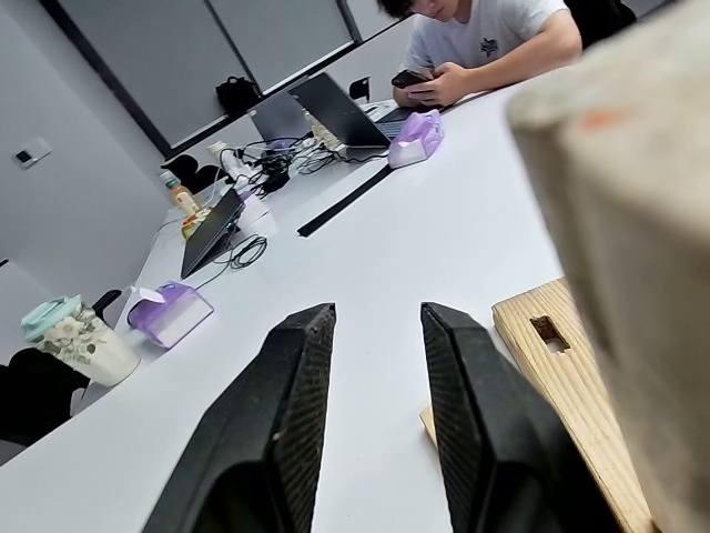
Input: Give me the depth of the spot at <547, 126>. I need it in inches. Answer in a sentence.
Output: The range from the camera to the spot at <547, 126> is 2.3 inches.
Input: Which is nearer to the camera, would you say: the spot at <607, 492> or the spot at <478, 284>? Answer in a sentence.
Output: Between the spot at <607, 492> and the spot at <478, 284>, the one more in the foreground is the spot at <607, 492>.
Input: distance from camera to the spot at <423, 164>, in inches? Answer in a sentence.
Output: The spot at <423, 164> lies at roughly 25.9 inches from the camera.
